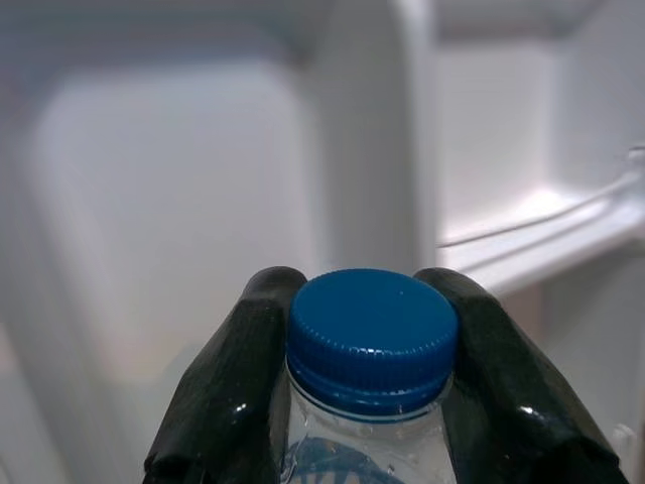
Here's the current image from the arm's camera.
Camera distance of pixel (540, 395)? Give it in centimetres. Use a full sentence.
Pixel (540, 395) has a depth from the camera of 6 centimetres.
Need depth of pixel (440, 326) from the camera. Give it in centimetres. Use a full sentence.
In this image, the depth of pixel (440, 326) is roughly 7 centimetres.
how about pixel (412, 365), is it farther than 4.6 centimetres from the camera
yes
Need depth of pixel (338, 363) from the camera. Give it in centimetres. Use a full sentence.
From the lens, pixel (338, 363) is about 6 centimetres away.
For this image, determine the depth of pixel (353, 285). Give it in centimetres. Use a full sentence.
Pixel (353, 285) sits 8 centimetres from the camera.
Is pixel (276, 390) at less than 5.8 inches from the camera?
yes
